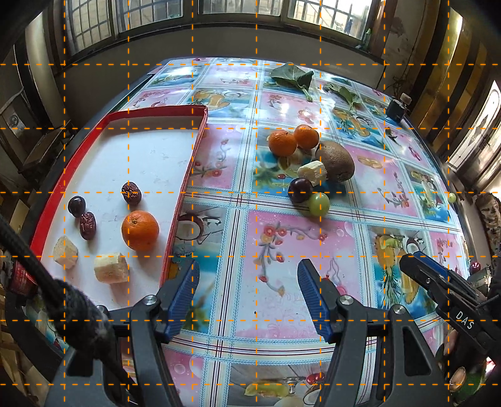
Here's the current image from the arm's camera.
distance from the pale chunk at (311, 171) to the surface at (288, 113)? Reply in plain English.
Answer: ~16.7 cm
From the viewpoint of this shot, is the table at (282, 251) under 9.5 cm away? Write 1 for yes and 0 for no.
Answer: 0
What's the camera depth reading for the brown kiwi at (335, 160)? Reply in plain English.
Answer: Around 20.5 cm.
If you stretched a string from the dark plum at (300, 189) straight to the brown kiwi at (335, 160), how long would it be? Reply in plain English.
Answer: Approximately 6.2 cm.
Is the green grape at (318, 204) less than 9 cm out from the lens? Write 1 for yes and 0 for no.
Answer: 0
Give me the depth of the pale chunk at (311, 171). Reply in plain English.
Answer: Close to 20.7 cm.
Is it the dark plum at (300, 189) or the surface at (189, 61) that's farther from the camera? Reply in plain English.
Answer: The surface at (189, 61) is further.
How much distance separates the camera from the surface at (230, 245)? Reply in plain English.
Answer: It's 17.9 cm away.
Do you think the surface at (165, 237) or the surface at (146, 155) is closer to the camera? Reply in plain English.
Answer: The nearer one is the surface at (165, 237).
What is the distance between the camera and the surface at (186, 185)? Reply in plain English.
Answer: It's 19.8 cm away.
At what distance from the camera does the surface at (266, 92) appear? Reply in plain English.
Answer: Roughly 35.2 cm from the viewpoint.
